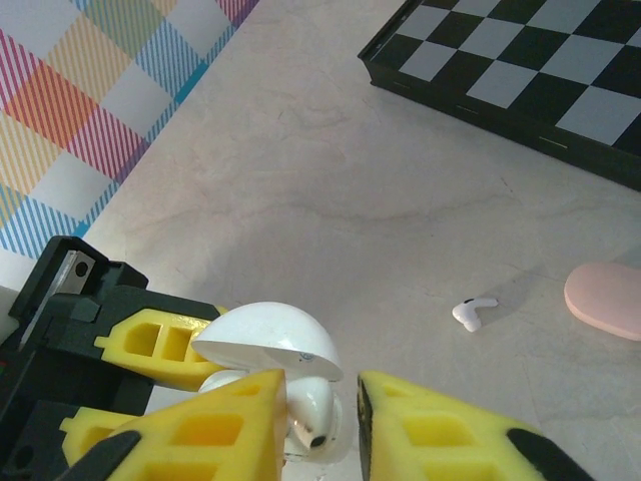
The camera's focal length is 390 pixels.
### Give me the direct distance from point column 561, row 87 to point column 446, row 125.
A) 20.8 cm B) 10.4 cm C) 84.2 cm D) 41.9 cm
B) 10.4 cm

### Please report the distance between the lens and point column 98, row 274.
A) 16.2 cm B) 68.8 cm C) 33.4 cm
A) 16.2 cm

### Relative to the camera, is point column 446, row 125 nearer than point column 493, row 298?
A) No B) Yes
A) No

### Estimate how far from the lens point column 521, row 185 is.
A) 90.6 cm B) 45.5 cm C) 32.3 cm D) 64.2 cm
C) 32.3 cm

